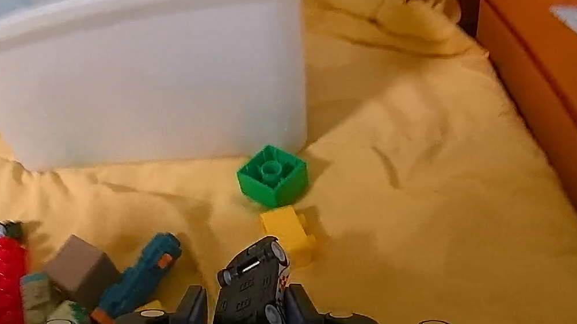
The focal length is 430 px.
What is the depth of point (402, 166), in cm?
26.5
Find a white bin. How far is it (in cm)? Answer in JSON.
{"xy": [146, 68], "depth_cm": 24.6}
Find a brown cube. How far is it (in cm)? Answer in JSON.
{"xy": [79, 269], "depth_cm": 22.1}
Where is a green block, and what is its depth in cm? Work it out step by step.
Pixel: (272, 174)
Edges: (251, 201), (296, 156)
Size in the image = √((296 - 251)² + (201 - 156)²) = 64 px
True size ≈ 4.0 cm
Depth = focal length × true size / size in the image = 430 × 4.0 / 64 = 26.9 cm
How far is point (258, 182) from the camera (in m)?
0.25
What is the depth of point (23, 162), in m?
0.33
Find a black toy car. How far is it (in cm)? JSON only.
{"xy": [252, 269], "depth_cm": 14.3}
